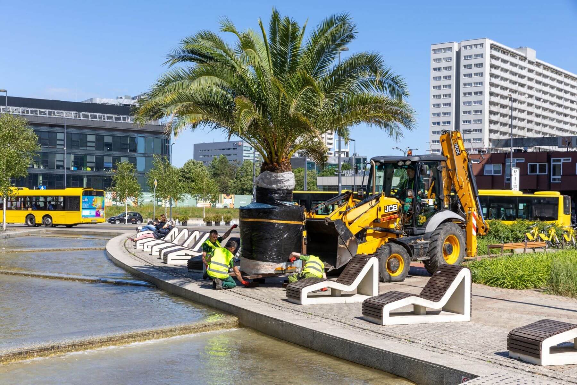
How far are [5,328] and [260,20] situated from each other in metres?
8.50

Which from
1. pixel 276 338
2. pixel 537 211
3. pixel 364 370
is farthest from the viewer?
pixel 537 211

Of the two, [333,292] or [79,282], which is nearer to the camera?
[333,292]

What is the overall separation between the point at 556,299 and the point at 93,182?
74.3 m

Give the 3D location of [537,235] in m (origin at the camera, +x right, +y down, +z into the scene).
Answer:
(10.47, 1.80, 24.75)

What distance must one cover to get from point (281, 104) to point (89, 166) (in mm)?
71058

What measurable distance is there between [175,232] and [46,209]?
25.7m

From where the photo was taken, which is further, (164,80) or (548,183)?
(548,183)

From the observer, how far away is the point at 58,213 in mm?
44562

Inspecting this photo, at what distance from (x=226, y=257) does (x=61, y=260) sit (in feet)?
30.2

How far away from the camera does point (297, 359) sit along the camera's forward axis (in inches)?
301

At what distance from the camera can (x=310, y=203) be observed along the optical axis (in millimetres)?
37250

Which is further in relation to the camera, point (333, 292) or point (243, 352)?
point (333, 292)

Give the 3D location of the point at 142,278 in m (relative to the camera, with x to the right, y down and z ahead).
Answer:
(-3.73, 2.19, 15.04)

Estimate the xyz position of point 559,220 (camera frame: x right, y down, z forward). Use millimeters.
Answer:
(15280, 1579, 33188)

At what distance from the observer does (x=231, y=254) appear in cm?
1239

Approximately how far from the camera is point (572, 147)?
7412 cm

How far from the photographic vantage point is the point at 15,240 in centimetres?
2939

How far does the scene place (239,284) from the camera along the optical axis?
1307 cm

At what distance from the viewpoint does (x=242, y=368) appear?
7.11m

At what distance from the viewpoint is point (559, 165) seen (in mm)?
58844

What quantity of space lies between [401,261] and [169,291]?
18.0ft

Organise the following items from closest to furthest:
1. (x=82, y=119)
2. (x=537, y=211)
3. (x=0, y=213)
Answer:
(x=537, y=211)
(x=0, y=213)
(x=82, y=119)
